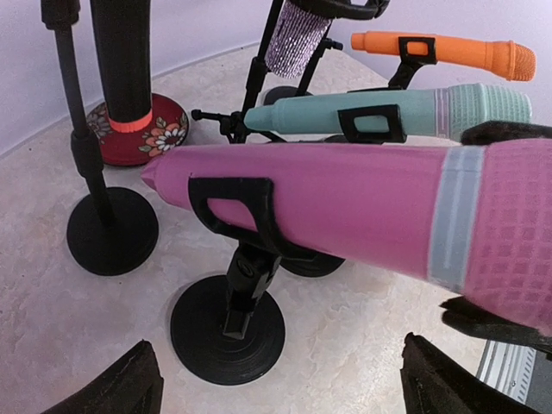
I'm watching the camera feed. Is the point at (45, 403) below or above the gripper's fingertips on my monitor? below
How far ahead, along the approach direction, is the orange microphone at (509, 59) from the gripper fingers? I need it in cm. 21.6
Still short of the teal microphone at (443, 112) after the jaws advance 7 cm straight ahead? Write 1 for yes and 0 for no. 1
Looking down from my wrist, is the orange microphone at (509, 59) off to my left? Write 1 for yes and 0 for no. 0
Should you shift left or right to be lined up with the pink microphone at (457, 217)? right
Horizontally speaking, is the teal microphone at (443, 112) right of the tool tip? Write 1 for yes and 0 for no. 1
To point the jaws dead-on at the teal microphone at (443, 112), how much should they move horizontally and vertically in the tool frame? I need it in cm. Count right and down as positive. [10.9, -6.7]
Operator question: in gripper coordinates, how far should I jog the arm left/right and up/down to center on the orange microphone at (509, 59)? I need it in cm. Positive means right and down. [25.0, -12.7]
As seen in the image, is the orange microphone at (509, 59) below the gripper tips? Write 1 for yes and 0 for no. 0
